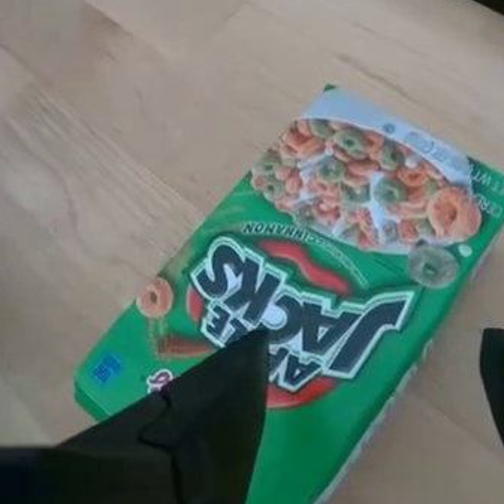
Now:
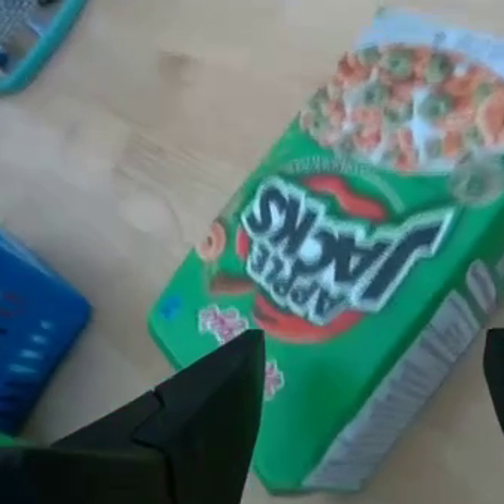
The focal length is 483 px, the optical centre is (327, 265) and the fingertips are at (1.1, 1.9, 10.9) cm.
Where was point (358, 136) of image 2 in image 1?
[316, 208]
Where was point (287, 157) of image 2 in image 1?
[241, 217]
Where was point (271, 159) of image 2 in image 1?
[221, 214]
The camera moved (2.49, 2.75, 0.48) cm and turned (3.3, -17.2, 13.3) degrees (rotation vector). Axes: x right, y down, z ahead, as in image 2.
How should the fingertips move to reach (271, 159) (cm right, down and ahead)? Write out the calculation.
Same point in image 1: (221, 214)
Lens distortion: small
Without the rotation = (221, 214) rotated by (-3.3, 17.2, -13.3) degrees = (361, 251)
Shift in y = 251 - 159 = 92 px
Pixels from centre = 251 - 265 = -14 px
Depth = (focal length · move down - pixels from centre · move ahead) / shift = (483 · 2.75 - (-14) · 0.48) / 92 = (1328.25 - (-6.72)) / 92 = 1334.97 / 92 = 14.5 cm
Right of the camera = (x - centre x) · depth / focal length = (271 - 327) · 14.5 / 483 = -1.7 cm
Down from the camera = (y - centre y) · depth / focal length = (159 - 265) · 14.5 / 483 = -3.2 cm
Offset = (right, down, depth) - fingertips = (-1.7, -3.2, 14.5) - (1.1, 1.9, 10.9) = (-2.8, -5.1, 3.6) cm
Between the fingers? no
